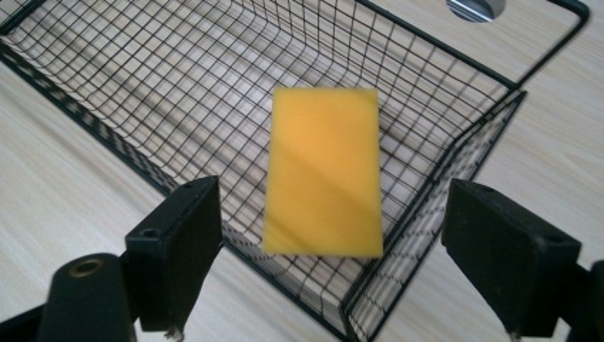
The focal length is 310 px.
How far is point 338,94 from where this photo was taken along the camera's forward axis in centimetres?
19.8

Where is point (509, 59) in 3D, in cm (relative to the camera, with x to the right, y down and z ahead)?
(16.3, -8.8, 23.9)

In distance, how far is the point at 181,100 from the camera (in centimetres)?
24.3

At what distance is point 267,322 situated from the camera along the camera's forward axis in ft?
0.648

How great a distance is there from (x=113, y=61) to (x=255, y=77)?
12.3 centimetres

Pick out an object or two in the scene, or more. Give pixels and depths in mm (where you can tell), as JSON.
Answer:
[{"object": "round metal grommet", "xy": [476, 4]}, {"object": "black wire basket", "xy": [143, 64]}, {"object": "yellow sponge", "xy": [324, 171], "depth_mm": 185}]

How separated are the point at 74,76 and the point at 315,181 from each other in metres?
0.225

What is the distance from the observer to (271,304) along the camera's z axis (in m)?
0.200

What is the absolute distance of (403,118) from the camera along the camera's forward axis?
9.07 inches

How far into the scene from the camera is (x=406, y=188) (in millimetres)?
216

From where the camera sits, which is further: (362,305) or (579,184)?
(579,184)

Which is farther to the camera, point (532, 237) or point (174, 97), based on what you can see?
point (174, 97)

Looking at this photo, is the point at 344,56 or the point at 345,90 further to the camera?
the point at 344,56

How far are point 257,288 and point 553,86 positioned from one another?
263 millimetres

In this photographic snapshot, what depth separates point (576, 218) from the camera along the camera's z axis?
206 mm

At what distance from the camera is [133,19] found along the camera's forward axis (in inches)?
10.48

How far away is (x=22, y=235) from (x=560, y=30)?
1.428 ft

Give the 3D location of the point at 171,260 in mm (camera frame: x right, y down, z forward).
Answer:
(-27, 18, 64)
